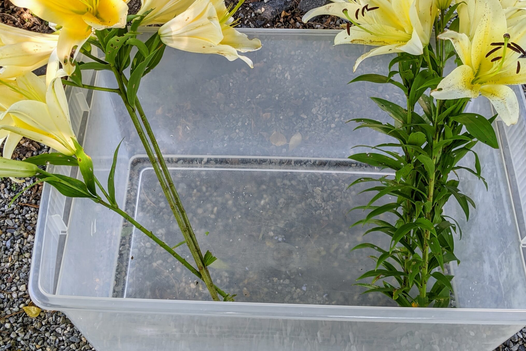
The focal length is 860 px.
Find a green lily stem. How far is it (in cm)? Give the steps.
Pixel: (168, 191)
Endpoints: (112, 67), (218, 300)
Apparent span = √((218 − 112)² + (300 − 67)²) = 256 px
True span ≈ 34.5 cm
Depth = focal length × true span ÷ apparent span = 860 × 34.5 ÷ 256 = 115.9 cm
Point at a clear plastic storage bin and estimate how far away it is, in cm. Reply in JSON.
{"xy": [280, 224], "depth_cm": 144.5}
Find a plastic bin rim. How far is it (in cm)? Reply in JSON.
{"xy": [291, 311], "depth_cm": 107.1}
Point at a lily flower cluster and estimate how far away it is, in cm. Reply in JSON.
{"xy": [433, 98], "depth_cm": 108.7}
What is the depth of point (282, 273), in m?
1.393
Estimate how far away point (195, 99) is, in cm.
143.7
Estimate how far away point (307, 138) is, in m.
1.486
